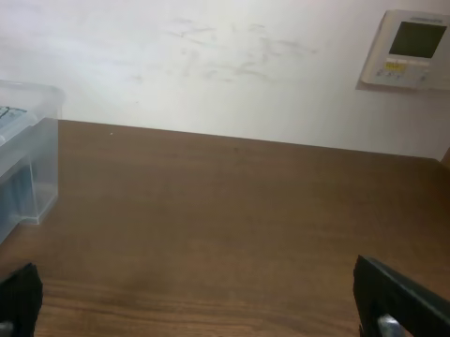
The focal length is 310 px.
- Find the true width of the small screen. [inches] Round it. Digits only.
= 2
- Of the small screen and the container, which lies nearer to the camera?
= container
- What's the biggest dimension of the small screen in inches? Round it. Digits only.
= 3
